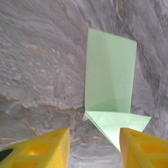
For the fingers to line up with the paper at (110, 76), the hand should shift 22 millimeters to the right.
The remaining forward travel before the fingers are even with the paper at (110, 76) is 112 millimeters.
